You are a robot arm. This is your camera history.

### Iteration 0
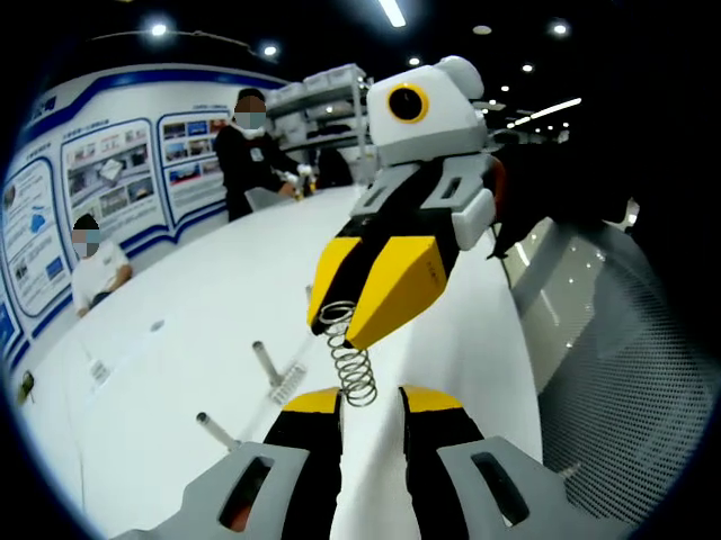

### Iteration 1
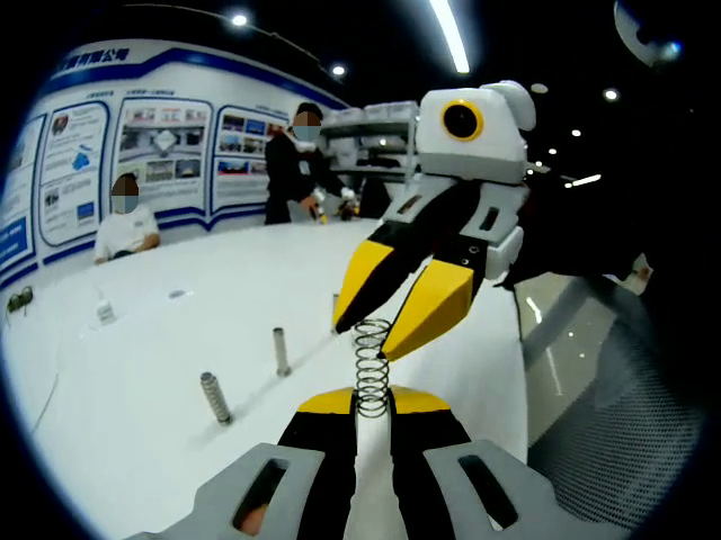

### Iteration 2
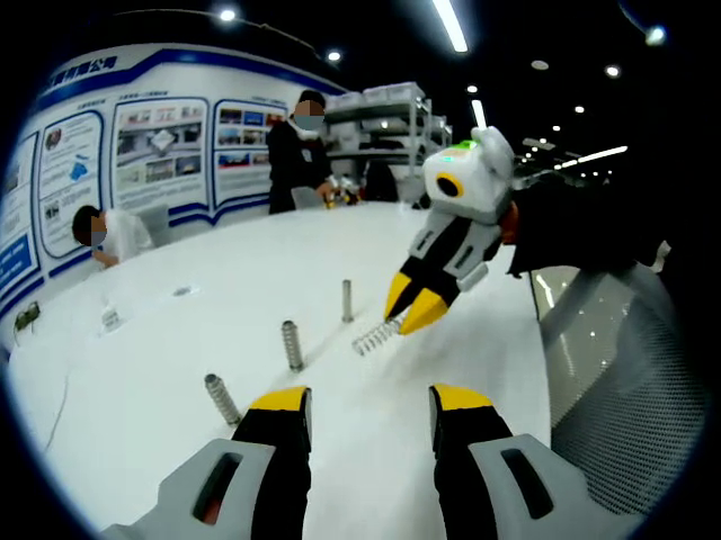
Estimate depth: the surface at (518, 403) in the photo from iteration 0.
~0.166 m
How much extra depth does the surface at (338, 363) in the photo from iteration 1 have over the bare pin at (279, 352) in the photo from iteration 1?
~0.041 m
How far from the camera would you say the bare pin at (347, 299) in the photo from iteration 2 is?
~0.303 m
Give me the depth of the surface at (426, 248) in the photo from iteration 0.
~0.084 m
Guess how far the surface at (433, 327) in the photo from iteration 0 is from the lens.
~0.283 m
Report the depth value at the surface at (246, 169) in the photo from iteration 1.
~2.074 m
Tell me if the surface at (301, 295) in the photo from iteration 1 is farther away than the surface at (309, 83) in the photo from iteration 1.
no
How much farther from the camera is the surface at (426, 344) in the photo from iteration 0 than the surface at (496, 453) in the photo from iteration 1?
0.214 m
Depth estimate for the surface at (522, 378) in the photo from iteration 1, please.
~0.237 m
